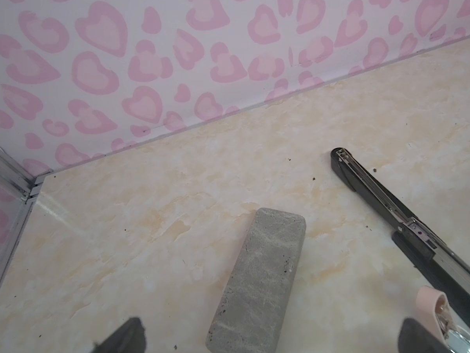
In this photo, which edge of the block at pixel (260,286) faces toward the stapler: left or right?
right
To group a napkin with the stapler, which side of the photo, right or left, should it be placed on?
right
